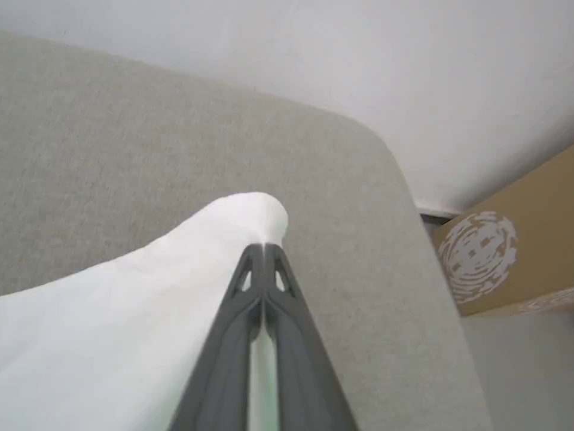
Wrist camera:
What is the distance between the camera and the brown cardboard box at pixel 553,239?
57.8 cm
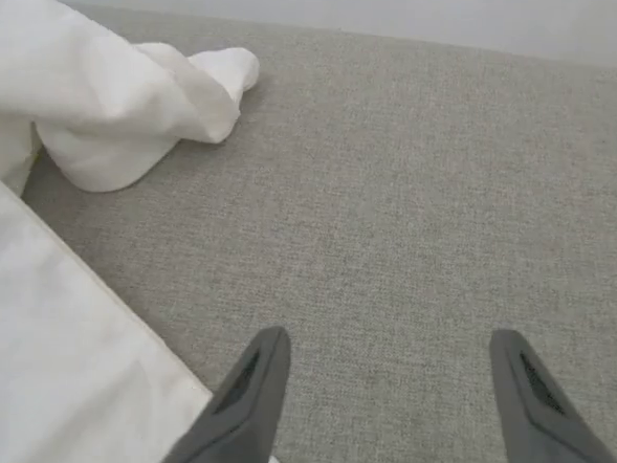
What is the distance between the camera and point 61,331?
16.9 cm
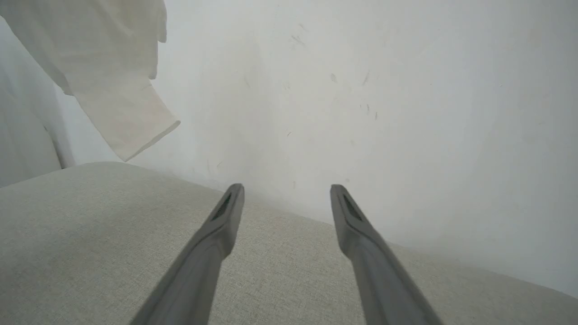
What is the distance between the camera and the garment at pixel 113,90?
31.2 cm
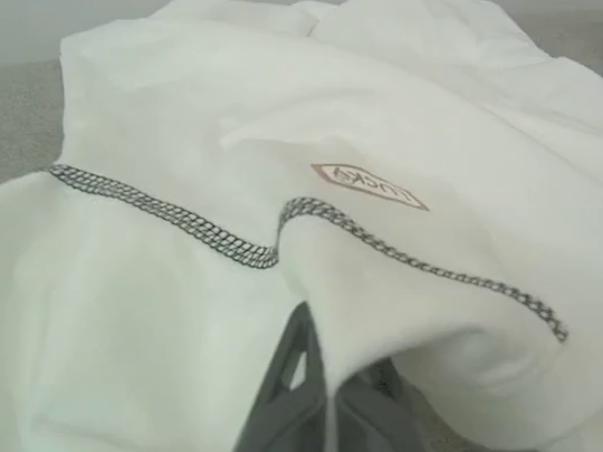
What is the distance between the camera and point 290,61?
28.6 cm
